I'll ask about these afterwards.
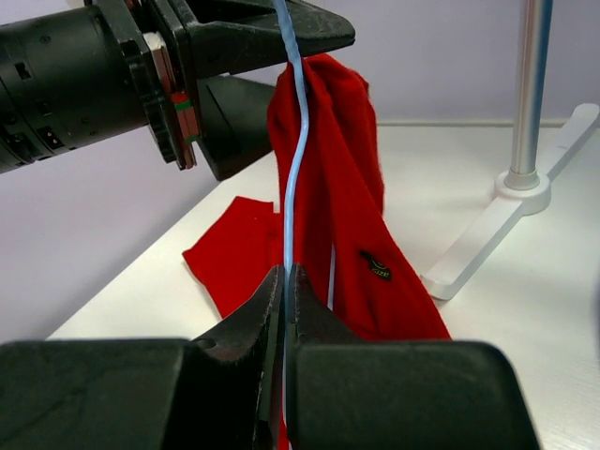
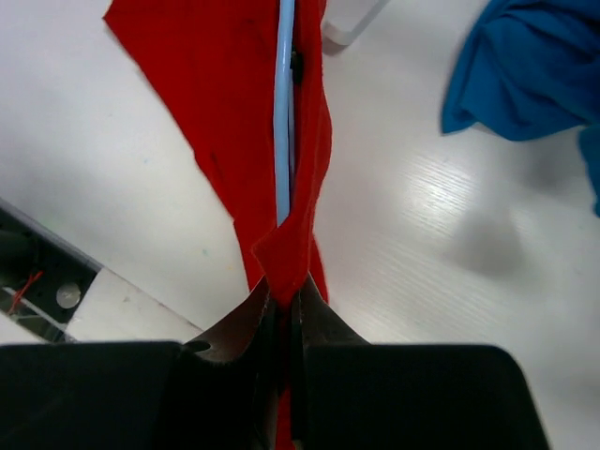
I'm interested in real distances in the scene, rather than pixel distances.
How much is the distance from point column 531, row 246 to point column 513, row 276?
1.4 inches

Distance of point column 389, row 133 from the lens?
15.9 inches

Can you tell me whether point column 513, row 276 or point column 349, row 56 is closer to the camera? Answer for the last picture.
Point column 513, row 276

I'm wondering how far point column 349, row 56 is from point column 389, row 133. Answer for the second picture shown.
4.1 inches

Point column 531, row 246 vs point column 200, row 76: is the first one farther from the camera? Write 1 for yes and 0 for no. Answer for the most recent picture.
0

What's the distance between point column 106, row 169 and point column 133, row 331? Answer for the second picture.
7.8 inches

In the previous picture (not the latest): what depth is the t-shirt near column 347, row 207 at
6.3 inches

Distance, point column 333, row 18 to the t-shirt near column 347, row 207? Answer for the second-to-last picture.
3.6 inches

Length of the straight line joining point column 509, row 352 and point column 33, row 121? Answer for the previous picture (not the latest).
14.2 inches

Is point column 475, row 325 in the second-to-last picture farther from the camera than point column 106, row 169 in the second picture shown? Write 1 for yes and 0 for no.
0

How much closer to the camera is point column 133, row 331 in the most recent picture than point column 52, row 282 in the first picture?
5.8 inches

